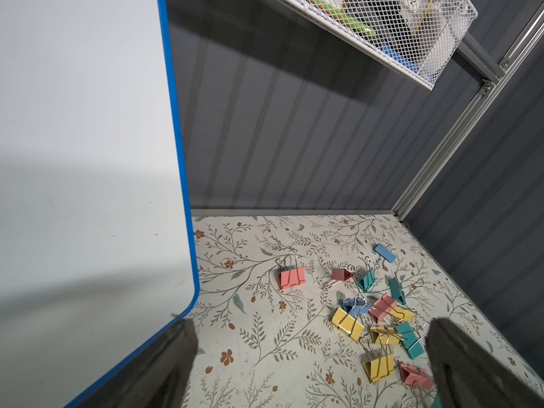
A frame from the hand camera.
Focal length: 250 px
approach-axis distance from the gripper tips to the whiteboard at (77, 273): 5.7 centimeters
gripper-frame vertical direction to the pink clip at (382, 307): down
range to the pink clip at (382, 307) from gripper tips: 40.8 centimeters
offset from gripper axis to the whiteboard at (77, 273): 14.8 centimeters to the left and 2.7 centimeters down
